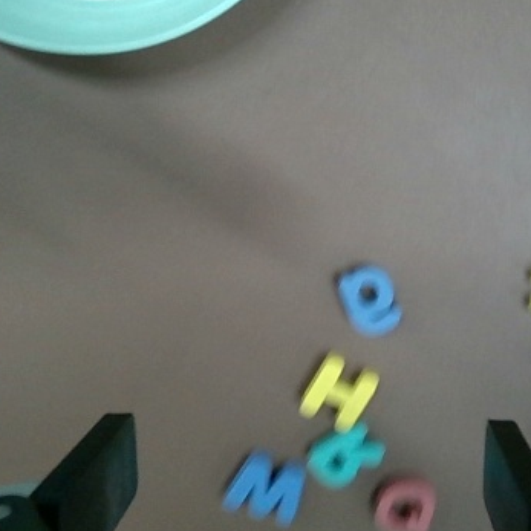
(1) Sideways, where's the letters at pixel <354, 398> compared to the fingertips in mm?
Solution: right: 13
(2) How far forward, along the gripper's axis, is the letters at pixel <354, 398> from the tips of the jaws in mm? Digits only.
Solution: 130
